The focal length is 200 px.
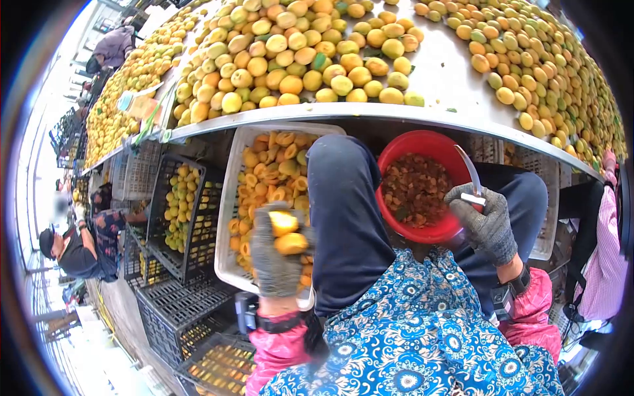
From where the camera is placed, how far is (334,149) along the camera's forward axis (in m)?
0.306

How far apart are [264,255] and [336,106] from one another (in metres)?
0.278

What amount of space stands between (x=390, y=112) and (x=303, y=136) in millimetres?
292

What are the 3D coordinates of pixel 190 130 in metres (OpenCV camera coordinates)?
(-0.338, -0.203, 0.404)

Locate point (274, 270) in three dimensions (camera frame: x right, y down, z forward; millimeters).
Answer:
(-65, 77, 249)

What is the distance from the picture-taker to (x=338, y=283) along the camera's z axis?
359 mm

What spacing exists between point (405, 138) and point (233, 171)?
1.710 feet

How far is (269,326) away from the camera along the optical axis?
0.263 metres

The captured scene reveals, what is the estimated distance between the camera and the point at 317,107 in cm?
33.8

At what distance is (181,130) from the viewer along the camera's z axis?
16.35 inches

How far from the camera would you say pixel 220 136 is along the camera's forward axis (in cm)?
85.9

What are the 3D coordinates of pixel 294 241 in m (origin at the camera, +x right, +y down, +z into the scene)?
(-0.041, 0.042, 0.276)

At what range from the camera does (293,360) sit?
27.0cm

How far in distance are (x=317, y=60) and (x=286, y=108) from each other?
0.413 feet

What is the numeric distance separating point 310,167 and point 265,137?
369 mm

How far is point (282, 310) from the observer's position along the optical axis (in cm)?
26.9

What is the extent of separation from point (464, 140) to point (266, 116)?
0.764 metres

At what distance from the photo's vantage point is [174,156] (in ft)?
2.069
